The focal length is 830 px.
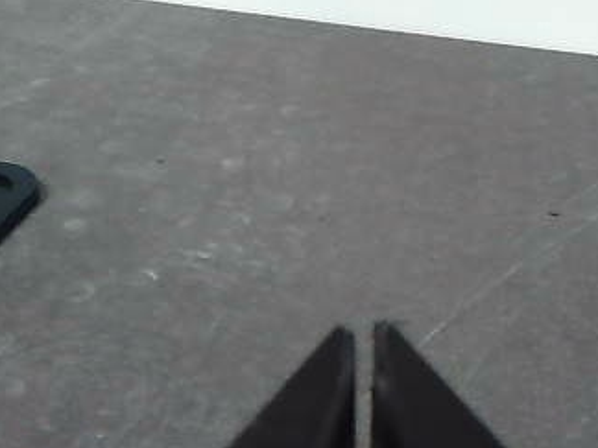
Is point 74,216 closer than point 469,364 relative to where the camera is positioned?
No

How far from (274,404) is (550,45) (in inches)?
26.44

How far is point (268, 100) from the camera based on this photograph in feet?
1.883

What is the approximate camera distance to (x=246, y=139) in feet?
1.705

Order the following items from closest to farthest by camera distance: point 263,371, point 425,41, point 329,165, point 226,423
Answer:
point 226,423 < point 263,371 < point 329,165 < point 425,41

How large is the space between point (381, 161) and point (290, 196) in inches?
2.86

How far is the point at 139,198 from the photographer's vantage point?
17.69 inches

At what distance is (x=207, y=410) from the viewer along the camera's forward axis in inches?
12.65

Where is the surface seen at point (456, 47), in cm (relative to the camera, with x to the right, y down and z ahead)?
(13.6, -15.3, 70.2)

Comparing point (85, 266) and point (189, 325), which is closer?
point (189, 325)

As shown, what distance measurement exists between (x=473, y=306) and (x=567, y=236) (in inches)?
3.56

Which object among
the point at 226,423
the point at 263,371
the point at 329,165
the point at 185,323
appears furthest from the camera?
the point at 329,165

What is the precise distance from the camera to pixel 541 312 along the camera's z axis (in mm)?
383

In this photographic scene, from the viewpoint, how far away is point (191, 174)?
0.475 m

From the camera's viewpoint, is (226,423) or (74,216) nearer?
(226,423)

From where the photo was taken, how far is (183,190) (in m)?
0.460

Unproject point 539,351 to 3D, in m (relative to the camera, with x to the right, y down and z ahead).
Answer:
(0.104, 0.055, 0.359)

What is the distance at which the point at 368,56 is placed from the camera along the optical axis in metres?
0.663

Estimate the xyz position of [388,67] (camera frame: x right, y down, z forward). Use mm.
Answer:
(70, -123, 645)

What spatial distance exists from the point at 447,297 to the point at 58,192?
21.1cm

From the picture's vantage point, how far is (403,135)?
53.7 centimetres

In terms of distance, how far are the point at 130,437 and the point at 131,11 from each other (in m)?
0.492

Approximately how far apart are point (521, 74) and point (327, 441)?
605mm
